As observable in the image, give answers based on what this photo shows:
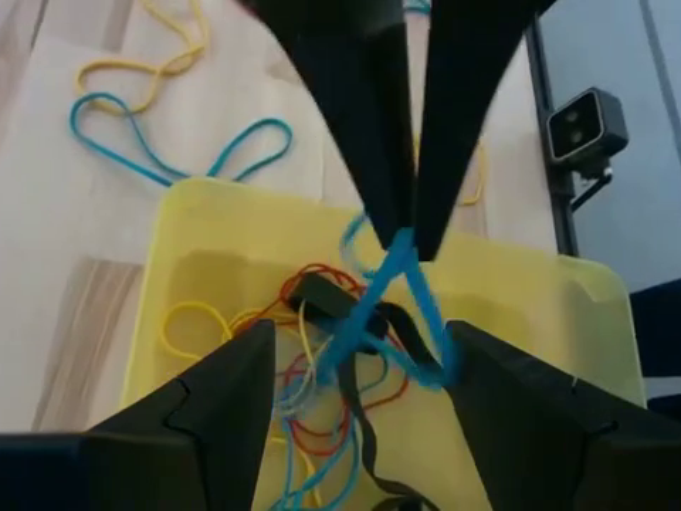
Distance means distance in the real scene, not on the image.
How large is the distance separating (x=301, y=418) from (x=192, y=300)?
0.084 meters

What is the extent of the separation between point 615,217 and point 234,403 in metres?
1.894

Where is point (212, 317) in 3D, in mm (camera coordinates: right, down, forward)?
(-68, 33, 239)

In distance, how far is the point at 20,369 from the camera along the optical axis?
7.86 inches

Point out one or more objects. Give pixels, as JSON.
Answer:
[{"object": "blue rubber band", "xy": [409, 304]}]

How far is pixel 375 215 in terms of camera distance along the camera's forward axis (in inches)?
4.20

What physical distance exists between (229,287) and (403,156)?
168 millimetres

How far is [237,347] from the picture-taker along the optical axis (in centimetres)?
8.7

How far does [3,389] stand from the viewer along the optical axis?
195 millimetres

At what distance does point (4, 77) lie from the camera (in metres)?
0.239

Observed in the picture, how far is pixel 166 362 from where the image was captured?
0.224m

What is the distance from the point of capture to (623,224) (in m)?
1.679

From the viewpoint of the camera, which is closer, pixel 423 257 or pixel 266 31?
pixel 423 257

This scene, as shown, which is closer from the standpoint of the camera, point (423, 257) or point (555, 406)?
point (555, 406)

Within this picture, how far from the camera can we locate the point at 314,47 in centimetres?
8.7

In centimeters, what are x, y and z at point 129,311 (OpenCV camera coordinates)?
(-10.6, 2.8, 22.6)

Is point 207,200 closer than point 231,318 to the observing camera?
Yes

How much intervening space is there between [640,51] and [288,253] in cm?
247.3
